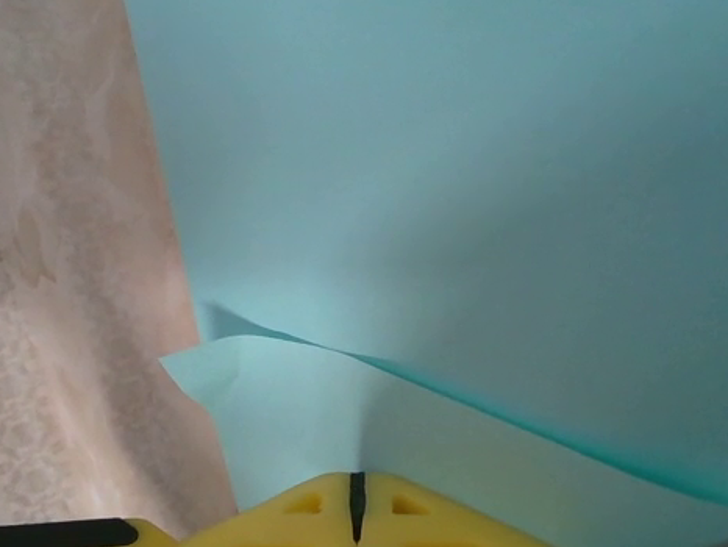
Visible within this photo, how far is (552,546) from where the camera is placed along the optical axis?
6.9 centimetres

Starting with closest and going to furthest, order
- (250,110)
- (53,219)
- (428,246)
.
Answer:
(428,246) < (250,110) < (53,219)

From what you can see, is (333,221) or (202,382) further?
(202,382)

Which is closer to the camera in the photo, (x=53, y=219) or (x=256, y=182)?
(x=256, y=182)

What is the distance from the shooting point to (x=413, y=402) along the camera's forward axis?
81 millimetres

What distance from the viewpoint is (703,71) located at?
1.88 inches

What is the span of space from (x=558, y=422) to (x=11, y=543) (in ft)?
0.367

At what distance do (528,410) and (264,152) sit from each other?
0.175 ft

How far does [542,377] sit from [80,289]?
0.153 meters

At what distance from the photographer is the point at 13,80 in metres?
0.179

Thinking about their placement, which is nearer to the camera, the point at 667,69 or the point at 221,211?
the point at 667,69

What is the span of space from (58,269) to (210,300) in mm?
99

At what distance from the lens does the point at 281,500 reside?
0.080 meters

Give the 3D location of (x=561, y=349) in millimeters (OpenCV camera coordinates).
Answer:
(20, 8, 63)

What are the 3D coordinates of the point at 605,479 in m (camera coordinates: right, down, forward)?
(0.025, 0.021, 0.064)

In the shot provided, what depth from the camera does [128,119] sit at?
12.6cm

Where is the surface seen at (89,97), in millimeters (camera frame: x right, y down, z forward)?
(-62, -40, 138)

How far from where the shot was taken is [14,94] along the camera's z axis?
18.1 centimetres

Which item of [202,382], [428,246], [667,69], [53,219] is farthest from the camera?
[53,219]

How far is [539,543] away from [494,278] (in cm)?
3.1

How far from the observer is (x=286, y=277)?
0.096 meters

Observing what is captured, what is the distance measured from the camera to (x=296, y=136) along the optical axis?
0.285 feet

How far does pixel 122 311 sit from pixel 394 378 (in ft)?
0.328
